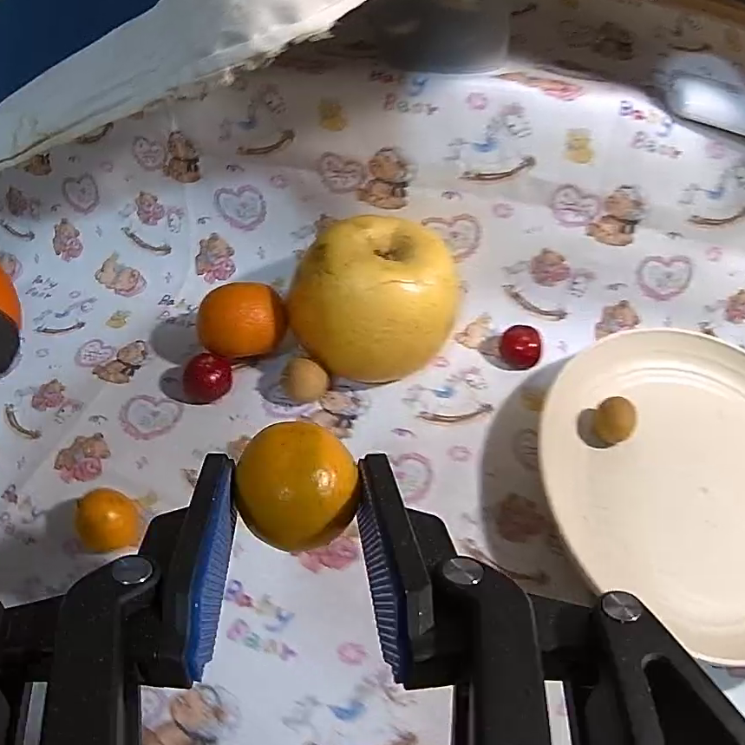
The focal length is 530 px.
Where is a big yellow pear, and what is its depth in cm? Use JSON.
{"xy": [375, 289], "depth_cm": 24.2}
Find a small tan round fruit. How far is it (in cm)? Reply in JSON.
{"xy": [303, 378], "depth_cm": 26.6}
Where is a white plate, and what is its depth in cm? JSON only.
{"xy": [664, 515], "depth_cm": 19.1}
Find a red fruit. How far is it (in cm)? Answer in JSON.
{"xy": [206, 378], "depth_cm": 27.4}
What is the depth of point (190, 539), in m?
0.08
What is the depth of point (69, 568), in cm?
20.8
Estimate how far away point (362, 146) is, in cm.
27.6
